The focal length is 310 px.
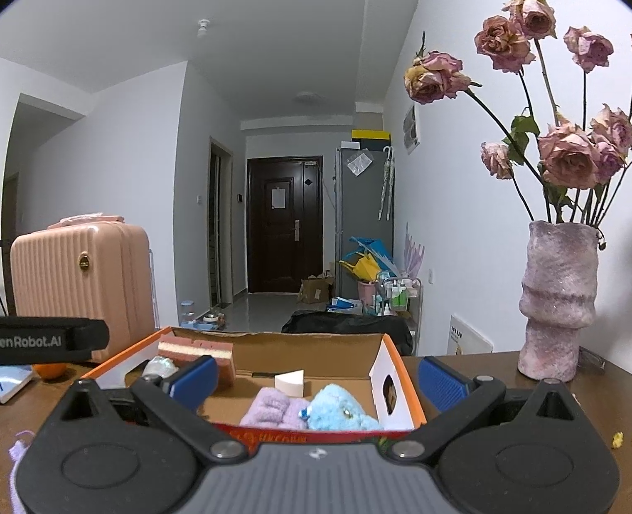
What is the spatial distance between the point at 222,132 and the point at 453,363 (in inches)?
155.54

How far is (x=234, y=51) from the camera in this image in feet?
7.98

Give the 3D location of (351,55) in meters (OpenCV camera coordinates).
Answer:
(0.338, -2.008, 2.586)

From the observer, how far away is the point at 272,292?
479.7cm

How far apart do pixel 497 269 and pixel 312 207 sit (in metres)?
3.92

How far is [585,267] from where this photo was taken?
1.018 ft

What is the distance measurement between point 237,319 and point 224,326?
0.28m

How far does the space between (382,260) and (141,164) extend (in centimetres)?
236.7

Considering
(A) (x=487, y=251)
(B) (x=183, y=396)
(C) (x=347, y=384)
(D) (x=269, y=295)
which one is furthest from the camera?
(D) (x=269, y=295)

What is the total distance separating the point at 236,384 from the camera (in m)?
0.40

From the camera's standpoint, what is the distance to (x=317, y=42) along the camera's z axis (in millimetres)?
2363

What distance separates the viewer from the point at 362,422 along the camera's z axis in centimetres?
23.1

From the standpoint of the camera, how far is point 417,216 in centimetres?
206.5

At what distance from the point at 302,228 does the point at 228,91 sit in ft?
7.63

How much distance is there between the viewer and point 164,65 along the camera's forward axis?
2.43 metres

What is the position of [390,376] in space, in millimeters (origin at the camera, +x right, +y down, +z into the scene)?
(85, 135, 327)

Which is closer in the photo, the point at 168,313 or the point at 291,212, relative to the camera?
the point at 168,313

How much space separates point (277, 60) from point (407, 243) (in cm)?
221.6

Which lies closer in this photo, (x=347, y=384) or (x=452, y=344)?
(x=347, y=384)

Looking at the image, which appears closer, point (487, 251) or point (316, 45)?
point (487, 251)

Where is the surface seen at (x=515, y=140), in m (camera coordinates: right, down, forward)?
(0.250, -0.154, 0.312)

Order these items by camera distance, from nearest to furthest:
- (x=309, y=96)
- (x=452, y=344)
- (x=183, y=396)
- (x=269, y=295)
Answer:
(x=183, y=396)
(x=452, y=344)
(x=309, y=96)
(x=269, y=295)

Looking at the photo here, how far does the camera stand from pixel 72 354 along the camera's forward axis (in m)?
0.10
